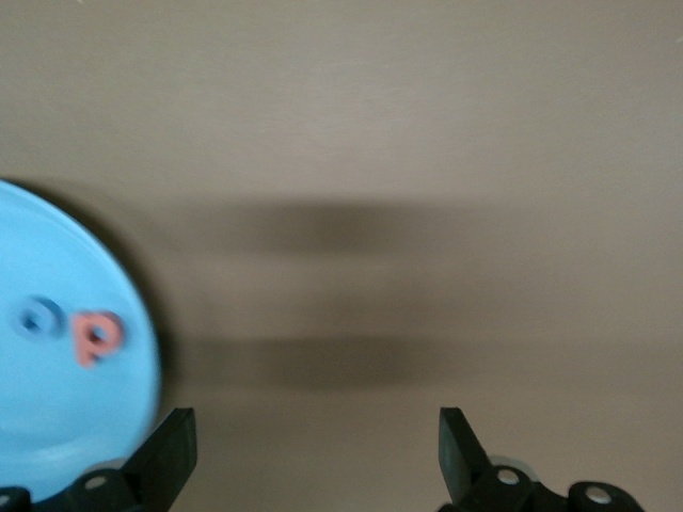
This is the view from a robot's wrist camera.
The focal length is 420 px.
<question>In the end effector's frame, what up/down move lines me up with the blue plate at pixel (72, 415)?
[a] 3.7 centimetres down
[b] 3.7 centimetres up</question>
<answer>[a]</answer>
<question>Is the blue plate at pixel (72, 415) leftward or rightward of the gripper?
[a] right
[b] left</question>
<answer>[b]</answer>
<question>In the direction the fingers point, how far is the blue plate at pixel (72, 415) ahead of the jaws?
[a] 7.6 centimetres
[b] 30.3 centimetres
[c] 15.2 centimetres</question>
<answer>[a]</answer>
